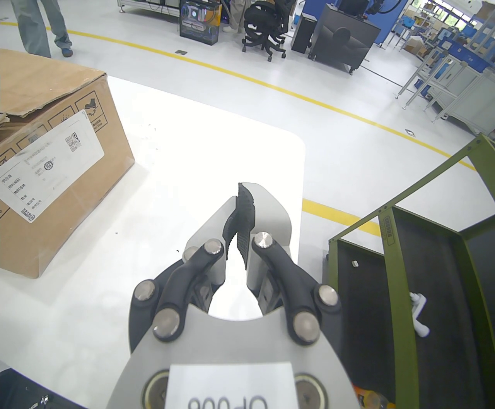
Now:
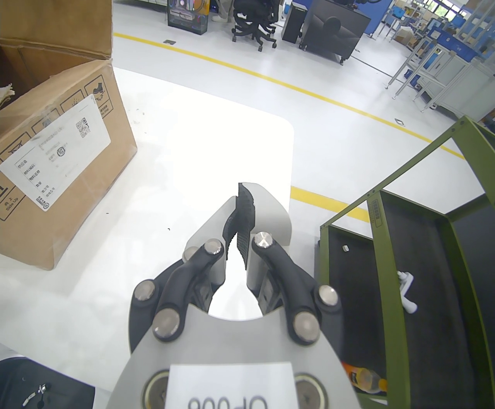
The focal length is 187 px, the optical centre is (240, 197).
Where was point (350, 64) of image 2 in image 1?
[359, 74]
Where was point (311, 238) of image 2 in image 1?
[320, 251]
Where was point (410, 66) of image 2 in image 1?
[421, 76]
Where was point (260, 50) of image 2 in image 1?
[269, 60]
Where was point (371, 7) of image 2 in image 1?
[381, 17]
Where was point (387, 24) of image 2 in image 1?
[396, 34]
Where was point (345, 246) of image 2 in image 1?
[354, 261]
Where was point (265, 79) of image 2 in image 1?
[274, 89]
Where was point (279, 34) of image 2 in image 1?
[289, 44]
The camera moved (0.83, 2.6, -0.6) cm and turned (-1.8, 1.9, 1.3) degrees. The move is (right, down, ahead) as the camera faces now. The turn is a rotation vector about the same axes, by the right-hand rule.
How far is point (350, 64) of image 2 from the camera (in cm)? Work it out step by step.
In image 1: (359, 74)
Lens distortion: too large to triangulate
Depth ≈ 289.2 cm
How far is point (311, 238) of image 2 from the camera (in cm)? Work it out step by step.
In image 1: (320, 251)
Lens distortion: small
Without the rotation = (320, 251) rotated by (1.8, -1.9, -1.3) degrees = (313, 242)
Shift in y = 242 − 238 = 4 px, too small to triangulate
Depth ≈ 107.2 cm
